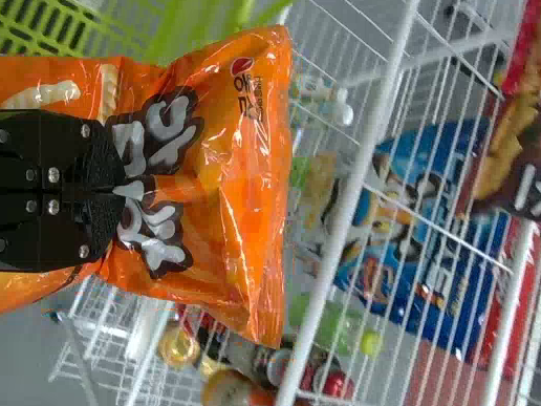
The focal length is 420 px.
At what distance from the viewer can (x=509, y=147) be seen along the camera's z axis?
1.309 ft

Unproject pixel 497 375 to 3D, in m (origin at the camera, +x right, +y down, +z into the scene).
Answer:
(0.226, 0.172, 0.418)

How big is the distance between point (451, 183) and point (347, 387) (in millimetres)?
278

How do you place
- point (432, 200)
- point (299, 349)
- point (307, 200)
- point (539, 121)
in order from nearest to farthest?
point (299, 349), point (539, 121), point (432, 200), point (307, 200)

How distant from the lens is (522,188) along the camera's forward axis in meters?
0.369

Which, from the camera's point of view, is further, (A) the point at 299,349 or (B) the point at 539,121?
(B) the point at 539,121

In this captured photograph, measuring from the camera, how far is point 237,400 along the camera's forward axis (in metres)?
0.486

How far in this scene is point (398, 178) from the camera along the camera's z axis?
0.512 meters

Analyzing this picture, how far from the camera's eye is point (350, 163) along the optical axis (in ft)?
1.862

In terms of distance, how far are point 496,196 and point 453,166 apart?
9.4cm

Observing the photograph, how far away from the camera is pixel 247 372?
52.1cm

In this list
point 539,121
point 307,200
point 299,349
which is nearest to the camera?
point 299,349

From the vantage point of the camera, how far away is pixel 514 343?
1.450ft

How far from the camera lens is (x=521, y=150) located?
386 millimetres

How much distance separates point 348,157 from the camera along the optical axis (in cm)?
58.1

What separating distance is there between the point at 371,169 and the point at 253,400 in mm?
316

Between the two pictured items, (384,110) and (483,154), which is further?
(483,154)

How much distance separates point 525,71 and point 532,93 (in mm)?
26

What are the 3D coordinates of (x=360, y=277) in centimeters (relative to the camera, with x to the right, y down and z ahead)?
(10.6, 8.8, 49.6)

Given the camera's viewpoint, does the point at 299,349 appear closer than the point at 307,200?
Yes

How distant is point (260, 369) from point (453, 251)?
10.32 inches

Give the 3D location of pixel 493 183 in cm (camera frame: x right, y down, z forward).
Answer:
(21.3, -1.9, 39.5)

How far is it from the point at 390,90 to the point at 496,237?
225mm
